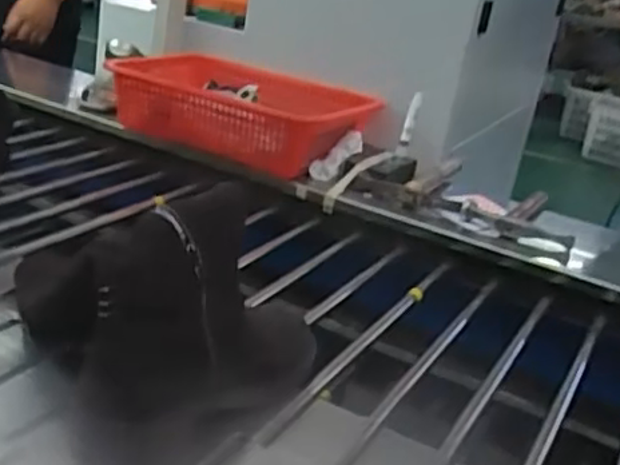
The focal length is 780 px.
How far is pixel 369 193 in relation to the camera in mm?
1175

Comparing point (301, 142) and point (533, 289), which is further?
point (301, 142)

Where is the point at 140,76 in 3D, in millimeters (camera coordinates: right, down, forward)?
(-275, -253, 1228)

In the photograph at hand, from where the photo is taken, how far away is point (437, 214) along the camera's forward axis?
3.719 feet

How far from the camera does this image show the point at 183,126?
124.3cm

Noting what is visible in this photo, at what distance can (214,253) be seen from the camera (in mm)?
613

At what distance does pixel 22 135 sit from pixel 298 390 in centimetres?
89.9

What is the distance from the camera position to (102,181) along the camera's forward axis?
1.19 m

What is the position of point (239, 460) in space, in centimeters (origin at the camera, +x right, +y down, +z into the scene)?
(-5.7, 18.0, 62.2)

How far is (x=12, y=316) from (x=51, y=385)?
131mm

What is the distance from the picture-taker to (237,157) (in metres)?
1.22

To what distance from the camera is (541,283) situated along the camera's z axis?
1038mm

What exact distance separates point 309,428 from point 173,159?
26.86 inches

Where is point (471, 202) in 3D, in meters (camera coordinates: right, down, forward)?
(0.221, -0.044, 1.126)

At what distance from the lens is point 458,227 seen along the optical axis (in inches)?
44.14

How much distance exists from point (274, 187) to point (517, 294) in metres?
0.38

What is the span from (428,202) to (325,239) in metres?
0.16

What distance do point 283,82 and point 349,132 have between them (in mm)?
254

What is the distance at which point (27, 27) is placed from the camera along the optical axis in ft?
6.36
